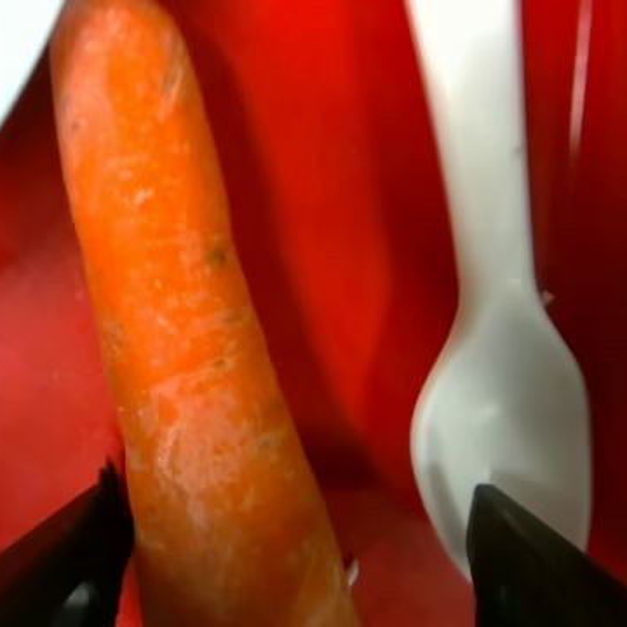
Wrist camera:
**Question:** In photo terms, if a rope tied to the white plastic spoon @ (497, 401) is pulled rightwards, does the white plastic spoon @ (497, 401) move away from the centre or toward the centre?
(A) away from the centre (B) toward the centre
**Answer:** (A)

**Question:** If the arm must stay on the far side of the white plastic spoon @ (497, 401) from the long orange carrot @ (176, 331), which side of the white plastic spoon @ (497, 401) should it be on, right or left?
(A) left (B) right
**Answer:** (B)

